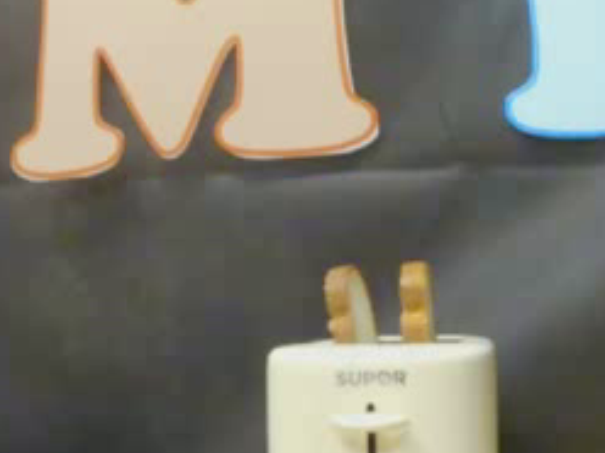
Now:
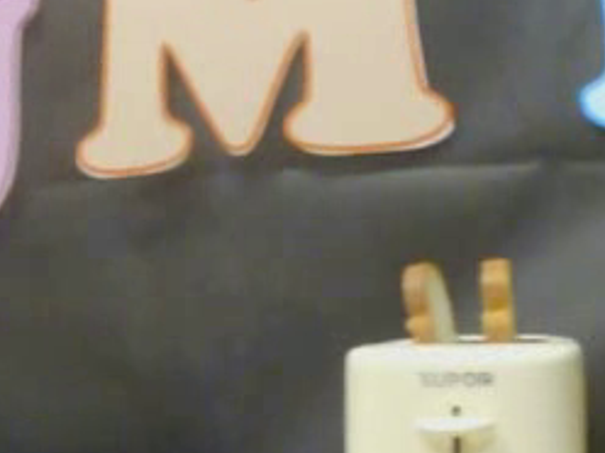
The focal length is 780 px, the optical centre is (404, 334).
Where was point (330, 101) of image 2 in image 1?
[259, 106]
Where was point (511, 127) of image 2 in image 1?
[435, 133]
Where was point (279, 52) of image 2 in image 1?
[210, 57]
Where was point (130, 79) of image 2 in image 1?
[65, 83]
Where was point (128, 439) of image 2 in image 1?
[60, 439]
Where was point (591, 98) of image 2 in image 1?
[515, 104]
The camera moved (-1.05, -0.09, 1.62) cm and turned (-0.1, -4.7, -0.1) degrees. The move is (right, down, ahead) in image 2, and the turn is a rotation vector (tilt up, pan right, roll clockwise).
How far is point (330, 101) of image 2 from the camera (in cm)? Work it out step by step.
Same point in image 1: (259, 106)
Lens distortion: too large to triangulate
Estimated depth ~ 75.5 cm
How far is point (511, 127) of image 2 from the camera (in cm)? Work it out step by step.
Same point in image 1: (435, 133)
Lens distortion: too large to triangulate
Estimated depth ~ 73.2 cm
